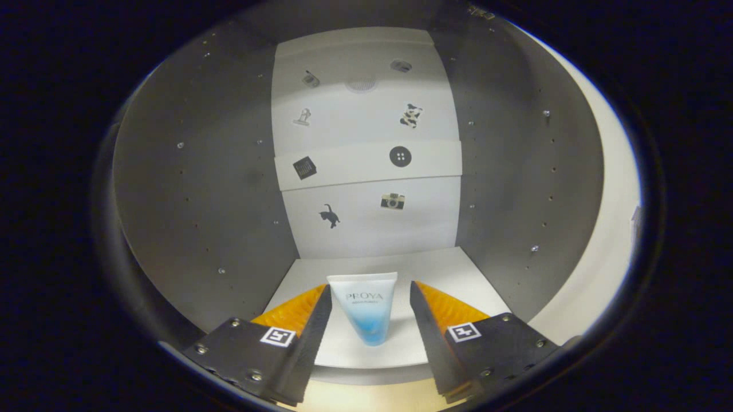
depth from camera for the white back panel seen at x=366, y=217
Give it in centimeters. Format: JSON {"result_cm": 34.7}
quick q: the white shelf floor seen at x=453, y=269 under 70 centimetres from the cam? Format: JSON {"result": true}
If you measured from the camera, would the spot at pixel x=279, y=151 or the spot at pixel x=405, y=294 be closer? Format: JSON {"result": "spot at pixel x=405, y=294"}
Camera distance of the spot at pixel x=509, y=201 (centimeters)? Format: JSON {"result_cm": 19.2}
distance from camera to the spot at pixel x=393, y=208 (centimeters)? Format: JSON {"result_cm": 34.2}
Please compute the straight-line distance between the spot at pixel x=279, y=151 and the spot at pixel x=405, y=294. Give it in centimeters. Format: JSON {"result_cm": 35.3}
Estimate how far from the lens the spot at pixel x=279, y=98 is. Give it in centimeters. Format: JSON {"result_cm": 26.6}
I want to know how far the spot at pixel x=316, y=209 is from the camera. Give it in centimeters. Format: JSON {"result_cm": 34.2}
